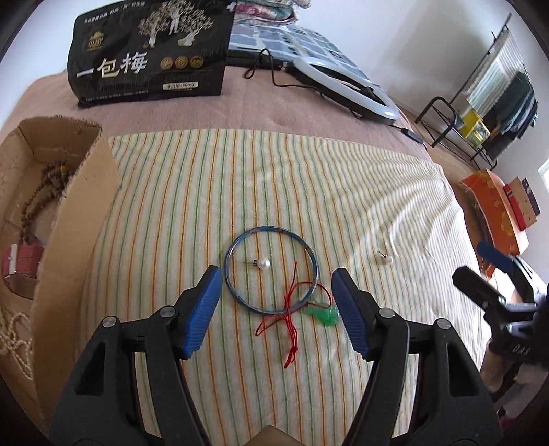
### Find the depth of the striped cloth near <275, 178>. Report lengths in cm.
20 centimeters

### At what distance from the camera does the green pendant near <324, 314> appear in cm?
14 centimeters

### Is the surface at <96, 198> in front of the surface at <209, 93>, as seen from the camera? (yes/no)
Yes

